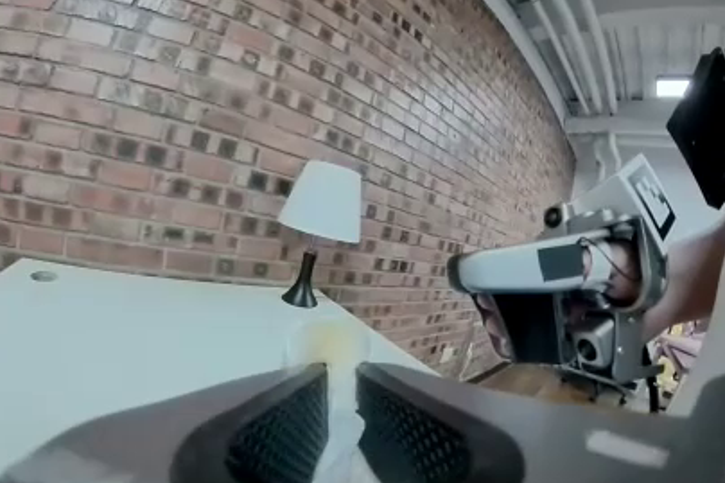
Tell me the width of the white shade at (325, 205) in the real world.
(A) 34.2 cm
(B) 16.4 cm
-> (B) 16.4 cm
Tell me how far into the scene the white shade at (325, 205) sits, measured from the camera.
(A) 21.0 cm
(B) 36.0 cm
(C) 61.9 cm
(D) 106.4 cm
-> (C) 61.9 cm
